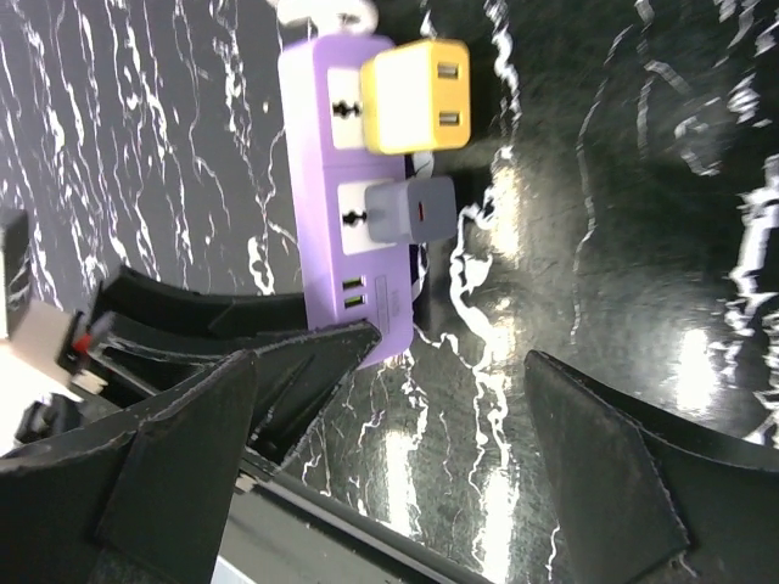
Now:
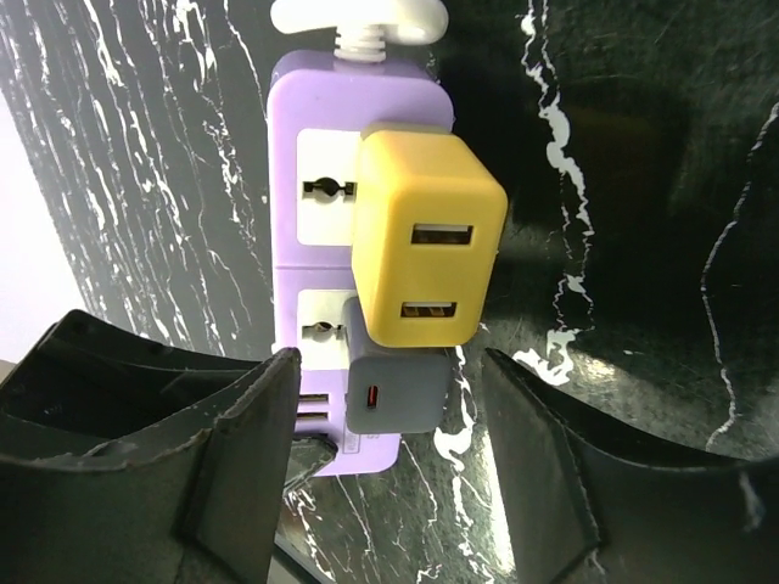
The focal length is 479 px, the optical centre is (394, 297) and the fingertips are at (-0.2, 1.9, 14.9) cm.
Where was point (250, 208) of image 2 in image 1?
[249, 117]
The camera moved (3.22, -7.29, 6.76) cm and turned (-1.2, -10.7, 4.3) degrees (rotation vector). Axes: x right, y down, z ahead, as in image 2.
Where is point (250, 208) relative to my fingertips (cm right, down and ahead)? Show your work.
Match in image 1: (249, 117)
Lens distortion: small
Without the rotation = (249, 117) rotated by (1.2, 10.7, -4.3) degrees = (329, 121)
Parallax in y = 121 − 208 = -87 px
Pixels from centre = 121 − 297 = -176 px
Depth = (focal length × move down − pixels from centre × move ahead) ÷ parallax = (479 × (-7.29) − (-176) × 6.76) ÷ (-87) = (-3491.91 − (-1189.76)) ÷ (-87) = -2302.15 ÷ (-87) = 26.5 cm
Right of the camera = (x − centre x) × depth ÷ focal length = (250 − 394) × 26.5 ÷ 479 = -8.0 cm
Down from the camera = (y − centre y) × depth ÷ focal length = (208 − 297) × 26.5 ÷ 479 = -4.9 cm
From the fingertips = (right, down, depth) − fingertips = (-8.0, -4.9, 26.5) − (-0.2, 1.9, 14.9) = (-7.8, -6.8, 11.6) cm
Between the fingers? no
